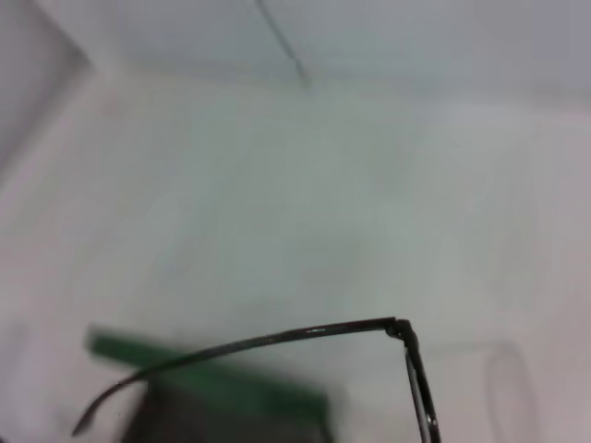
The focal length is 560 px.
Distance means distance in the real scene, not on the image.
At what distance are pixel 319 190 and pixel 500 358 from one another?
8.01 inches

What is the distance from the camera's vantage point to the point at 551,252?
0.35m

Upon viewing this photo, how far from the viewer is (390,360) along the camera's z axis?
0.36 meters

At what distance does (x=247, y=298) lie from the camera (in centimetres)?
44.9

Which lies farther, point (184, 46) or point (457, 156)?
point (184, 46)

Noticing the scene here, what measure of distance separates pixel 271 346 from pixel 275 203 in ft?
0.44

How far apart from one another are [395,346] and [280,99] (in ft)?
0.96

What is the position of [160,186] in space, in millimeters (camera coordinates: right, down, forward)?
(-151, -39, 598)

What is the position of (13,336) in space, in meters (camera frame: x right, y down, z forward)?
(-0.294, 0.116, 0.576)

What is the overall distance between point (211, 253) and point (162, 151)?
0.19 metres

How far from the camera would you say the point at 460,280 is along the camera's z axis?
1.216 feet

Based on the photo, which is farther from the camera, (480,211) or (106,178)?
(106,178)

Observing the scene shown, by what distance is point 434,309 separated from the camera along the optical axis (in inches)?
14.48

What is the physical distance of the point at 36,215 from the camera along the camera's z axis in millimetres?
688

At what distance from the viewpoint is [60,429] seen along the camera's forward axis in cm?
47.3

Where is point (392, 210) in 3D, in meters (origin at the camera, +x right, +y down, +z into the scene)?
(0.069, -0.009, 0.425)

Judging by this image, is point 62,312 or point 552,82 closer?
point 552,82

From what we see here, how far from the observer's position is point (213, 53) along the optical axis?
556 mm

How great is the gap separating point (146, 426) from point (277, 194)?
0.22 m

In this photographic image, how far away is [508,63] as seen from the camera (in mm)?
390

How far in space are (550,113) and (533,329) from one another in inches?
6.70
